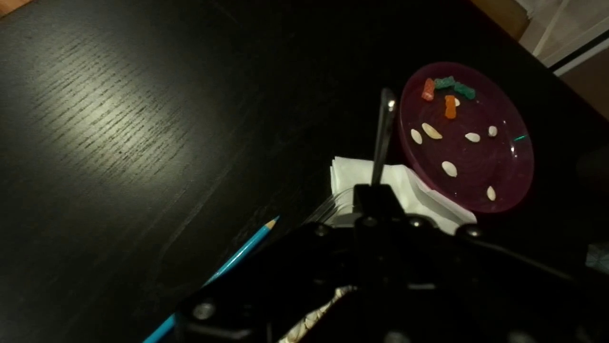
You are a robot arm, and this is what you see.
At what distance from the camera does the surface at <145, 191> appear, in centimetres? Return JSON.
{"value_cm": 27.9}
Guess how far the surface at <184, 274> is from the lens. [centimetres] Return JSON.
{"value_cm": 26.9}
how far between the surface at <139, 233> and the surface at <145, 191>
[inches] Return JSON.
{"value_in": 1.3}
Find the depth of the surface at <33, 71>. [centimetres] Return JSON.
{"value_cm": 27.9}
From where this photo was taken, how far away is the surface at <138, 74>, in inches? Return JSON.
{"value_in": 12.1}
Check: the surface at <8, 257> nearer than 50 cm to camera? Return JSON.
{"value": true}
